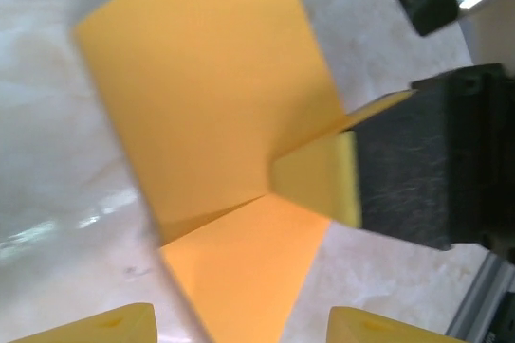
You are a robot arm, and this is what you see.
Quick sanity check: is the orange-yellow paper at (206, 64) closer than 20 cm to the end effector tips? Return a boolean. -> true
